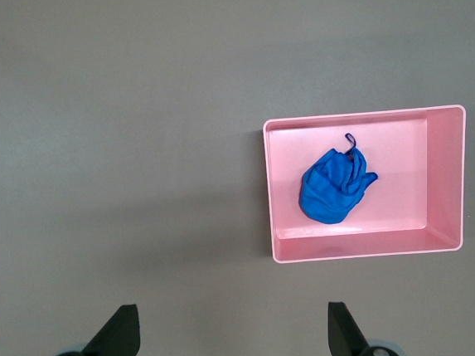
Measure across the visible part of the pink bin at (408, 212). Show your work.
Actual size ≈ 33.6 cm
Opposite edges: (268, 191), (463, 177)
Size in the image = sqrt((463 - 268)^2 + (191 - 177)^2) = 196 px
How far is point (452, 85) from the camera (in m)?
0.59
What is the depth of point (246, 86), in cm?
60.2
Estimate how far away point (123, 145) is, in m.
0.62
